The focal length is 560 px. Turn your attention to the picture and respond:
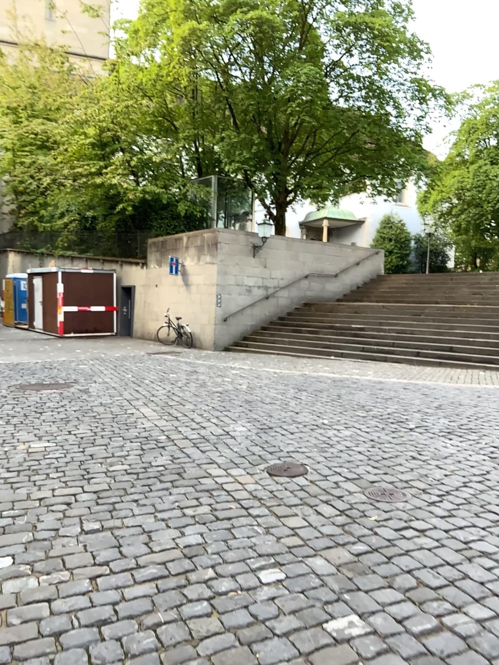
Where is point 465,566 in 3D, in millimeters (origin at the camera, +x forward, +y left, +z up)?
(2645, -1020, -1121)

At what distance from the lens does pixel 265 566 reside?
8.59 ft

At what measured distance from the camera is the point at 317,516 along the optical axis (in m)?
3.25

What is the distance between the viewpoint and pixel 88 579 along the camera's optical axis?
98.3 inches

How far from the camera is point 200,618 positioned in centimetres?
220

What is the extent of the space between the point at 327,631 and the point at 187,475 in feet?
6.63

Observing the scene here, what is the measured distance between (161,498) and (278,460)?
1.20m

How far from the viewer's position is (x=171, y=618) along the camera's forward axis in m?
2.20

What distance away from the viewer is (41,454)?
14.6 feet

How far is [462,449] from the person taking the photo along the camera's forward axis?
4.70 m

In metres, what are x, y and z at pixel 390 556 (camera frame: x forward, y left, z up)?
(2.75, -0.69, -1.11)

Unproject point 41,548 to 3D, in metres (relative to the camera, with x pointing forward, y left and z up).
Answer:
(2.81, 1.05, -1.10)

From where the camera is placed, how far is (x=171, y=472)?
4.05 m

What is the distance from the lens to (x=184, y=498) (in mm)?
3521
